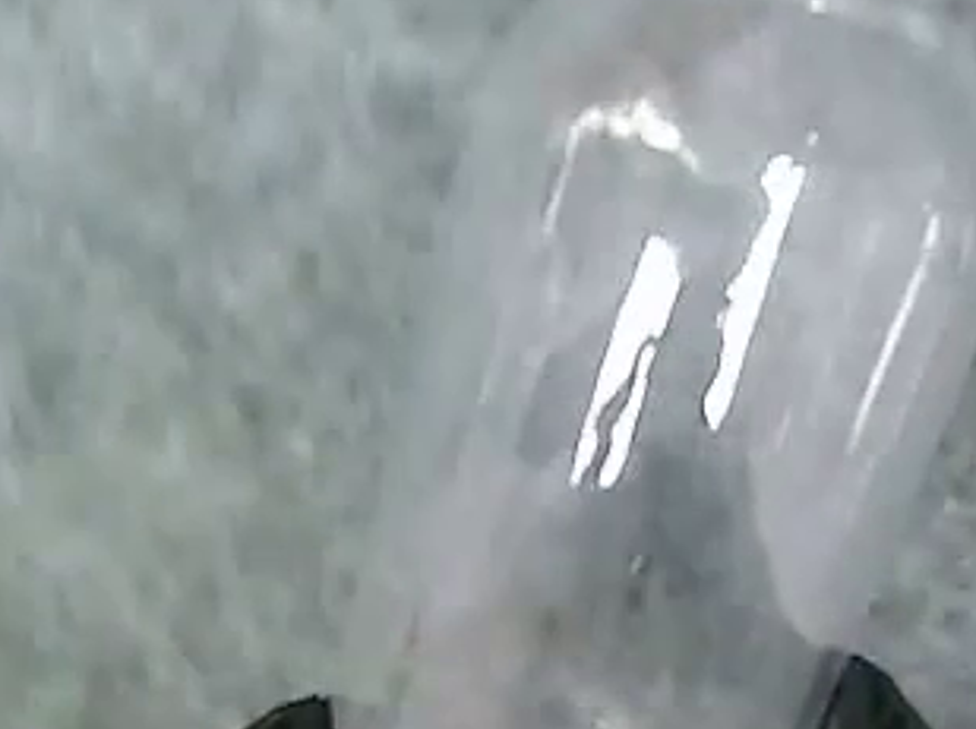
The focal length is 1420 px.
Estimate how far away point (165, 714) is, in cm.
14.9
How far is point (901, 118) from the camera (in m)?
0.115
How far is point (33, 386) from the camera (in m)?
0.136
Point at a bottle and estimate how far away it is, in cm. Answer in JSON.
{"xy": [728, 235], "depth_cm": 11.6}
